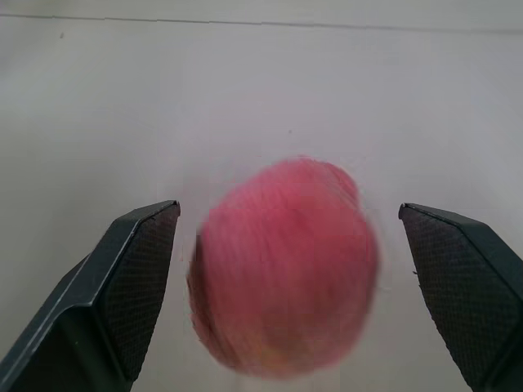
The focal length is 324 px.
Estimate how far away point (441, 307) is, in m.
0.077
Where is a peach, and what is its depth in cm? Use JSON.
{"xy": [287, 266], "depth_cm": 7.6}
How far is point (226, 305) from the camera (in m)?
0.080
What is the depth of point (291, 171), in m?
0.093
